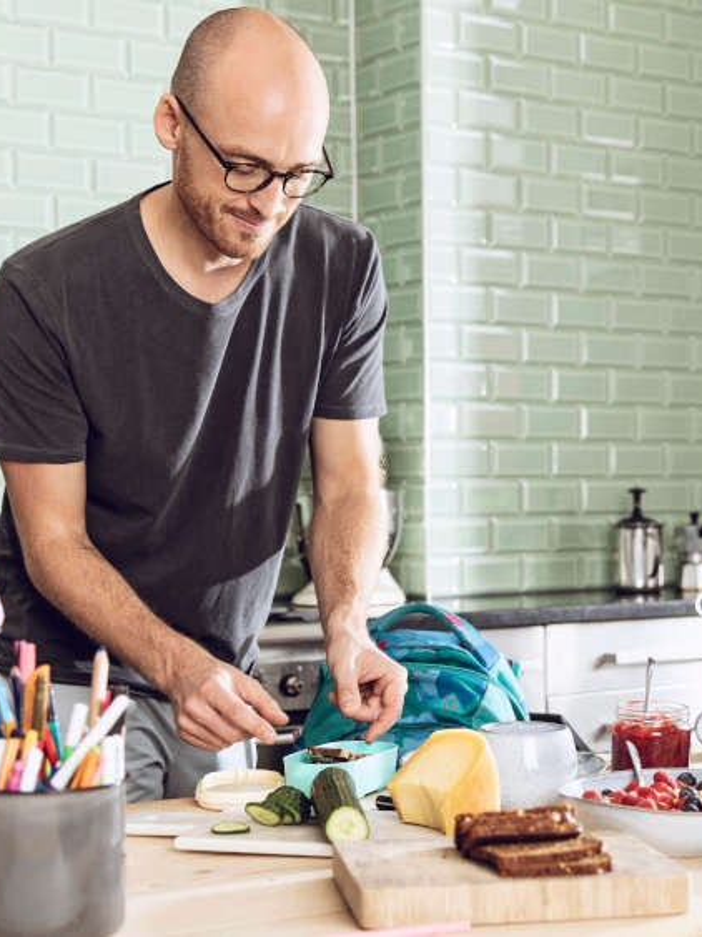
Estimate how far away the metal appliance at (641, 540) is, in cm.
405.1
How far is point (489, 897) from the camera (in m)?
1.37
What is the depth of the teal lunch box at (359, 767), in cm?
183.3
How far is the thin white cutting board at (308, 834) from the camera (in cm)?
166.1
